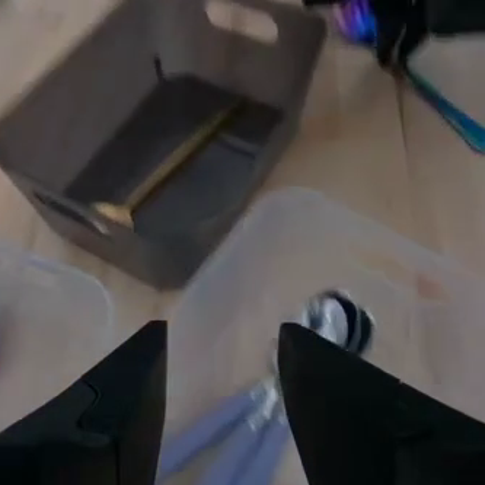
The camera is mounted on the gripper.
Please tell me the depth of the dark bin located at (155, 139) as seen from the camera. 36.0 cm
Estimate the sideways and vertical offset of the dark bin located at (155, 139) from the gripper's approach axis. 3.7 cm to the left; 2.4 cm up
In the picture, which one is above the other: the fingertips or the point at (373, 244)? the point at (373, 244)
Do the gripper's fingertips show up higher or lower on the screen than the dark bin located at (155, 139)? lower
